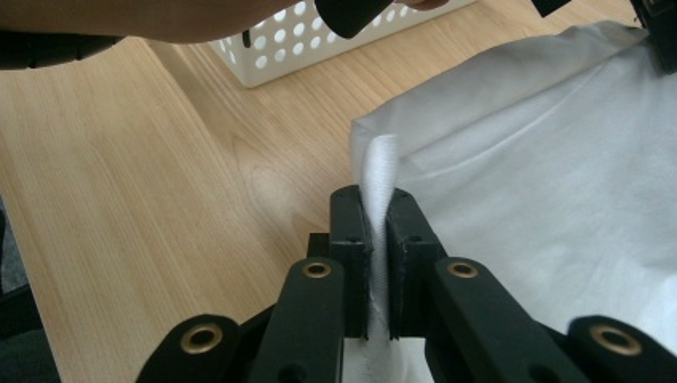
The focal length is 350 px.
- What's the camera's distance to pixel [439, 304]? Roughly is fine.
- 0.07 m.
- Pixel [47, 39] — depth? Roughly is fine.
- 0.08 m.
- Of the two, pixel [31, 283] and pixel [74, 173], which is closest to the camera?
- Pixel [31, 283].
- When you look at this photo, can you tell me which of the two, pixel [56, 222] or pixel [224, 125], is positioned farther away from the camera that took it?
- Pixel [224, 125].
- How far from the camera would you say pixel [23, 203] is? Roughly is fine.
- 0.19 m.
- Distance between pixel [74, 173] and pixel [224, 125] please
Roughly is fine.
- 0.09 m.
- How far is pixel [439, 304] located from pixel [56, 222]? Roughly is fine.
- 0.21 m.
